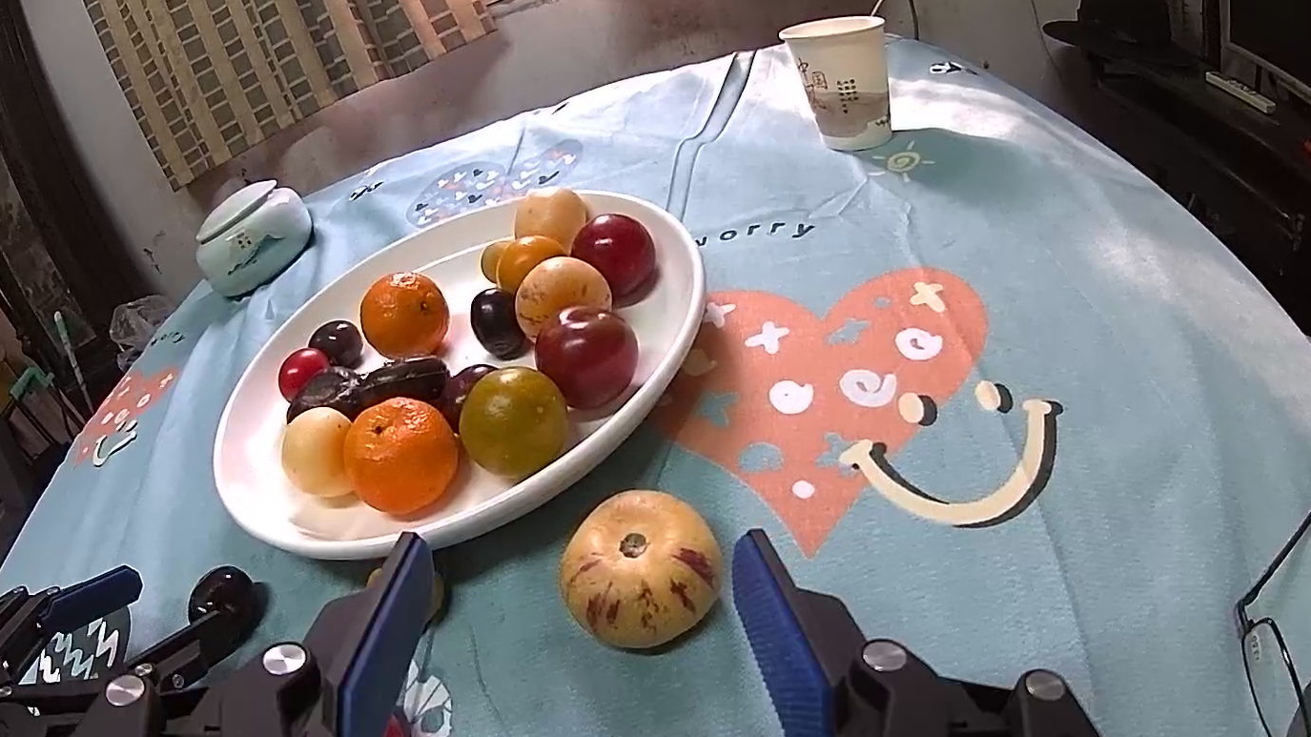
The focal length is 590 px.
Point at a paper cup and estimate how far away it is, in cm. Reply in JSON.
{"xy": [840, 56], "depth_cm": 29.4}
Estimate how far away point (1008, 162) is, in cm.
25.2
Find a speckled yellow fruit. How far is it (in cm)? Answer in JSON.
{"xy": [639, 577], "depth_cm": 14.7}
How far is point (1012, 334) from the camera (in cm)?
18.5
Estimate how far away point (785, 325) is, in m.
0.239
